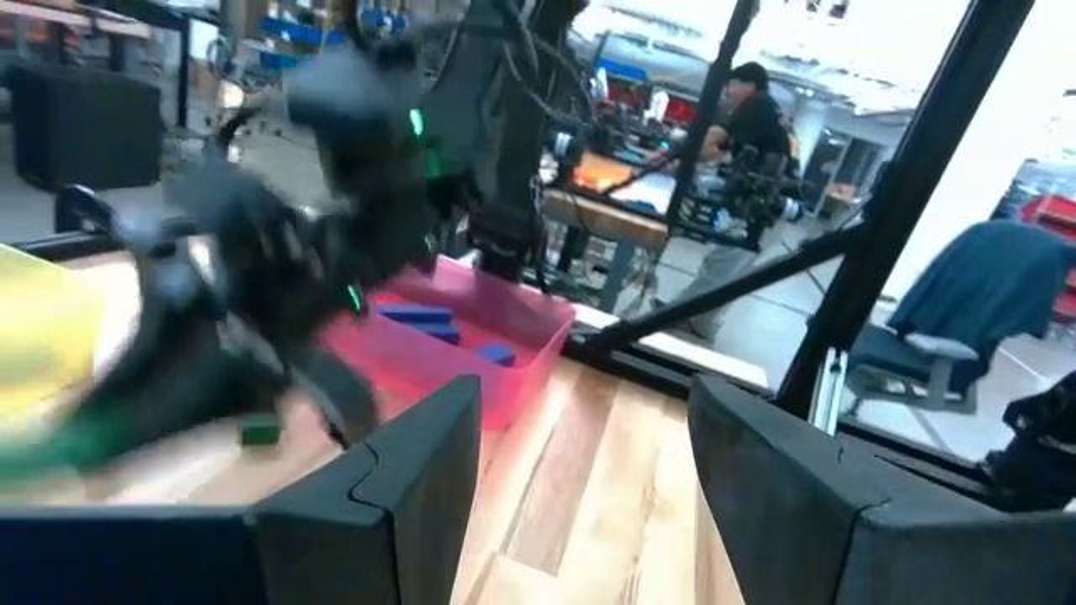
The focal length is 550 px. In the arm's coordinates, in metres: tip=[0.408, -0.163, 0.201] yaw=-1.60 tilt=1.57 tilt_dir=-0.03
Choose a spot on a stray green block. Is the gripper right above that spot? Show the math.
Stray green block: pixel (266, 436)
Spot straight below the gripper: below the image
Gap right in the image ≈ -0.151 m
Gap up in the image ≈ 0.226 m
Image right, in the arm's axes = (cos(yaw), sin(yaw)) = (cos(-1.60), sin(-1.60)) = (-0.029, -1.000)
Image up, in the arm's axes = (-sin(yaw), cos(yaw)) = (1.000, -0.029)
Move = gap right · image right + gap up · image up = -0.151 · (-0.029, -1.000) + 0.226 · (1.000, -0.029) = (0.230, 0.144) m
New position = tip + move = (0.408, -0.163) + (0.230, 0.144) = (0.638, -0.019) m
Distance to move = √(0.230² + 0.144²) = 0.271 m
Lined up (within 0.02 m)? 0.271 ≥ 0.02, so no
